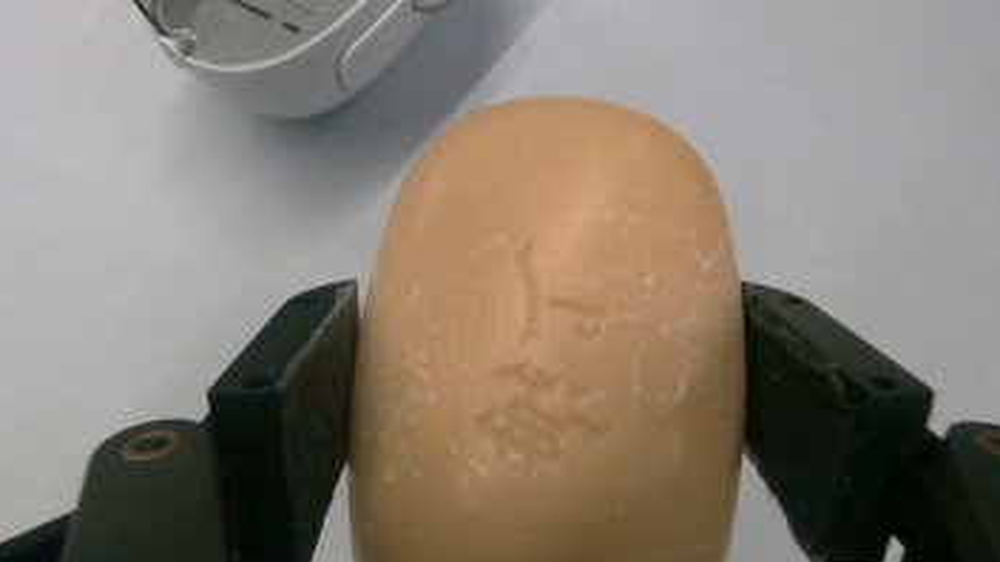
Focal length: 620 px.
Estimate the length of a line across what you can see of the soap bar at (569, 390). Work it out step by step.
Actual size ≈ 5.7 cm
Edges: (356, 390), (742, 390)
Size in the image = 742 − 356 = 386 px
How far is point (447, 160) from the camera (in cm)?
9.8
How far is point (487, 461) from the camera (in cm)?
7.8
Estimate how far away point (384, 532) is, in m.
0.084
